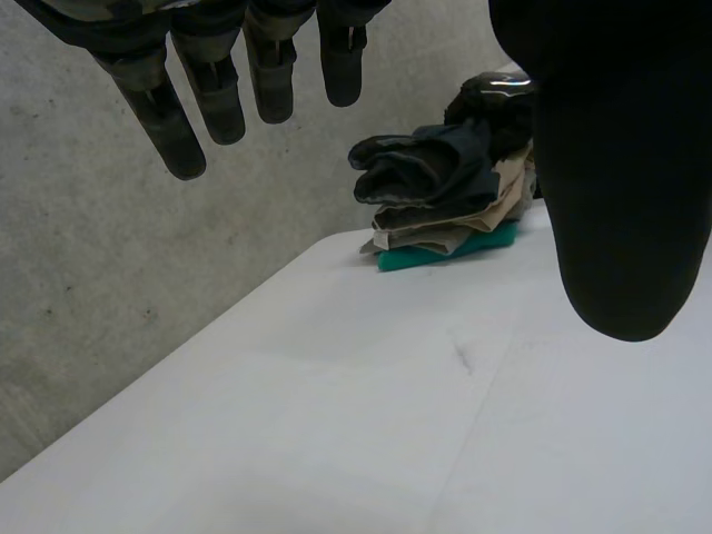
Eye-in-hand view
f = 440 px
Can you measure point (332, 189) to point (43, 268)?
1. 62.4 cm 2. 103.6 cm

1. 62.4 cm

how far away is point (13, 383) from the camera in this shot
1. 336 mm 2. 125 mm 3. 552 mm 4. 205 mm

3. 552 mm

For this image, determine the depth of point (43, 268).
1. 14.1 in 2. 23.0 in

2. 23.0 in

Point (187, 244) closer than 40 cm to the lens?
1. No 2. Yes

1. No

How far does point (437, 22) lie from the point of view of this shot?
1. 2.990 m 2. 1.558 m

2. 1.558 m

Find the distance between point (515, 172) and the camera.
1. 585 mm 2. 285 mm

1. 585 mm

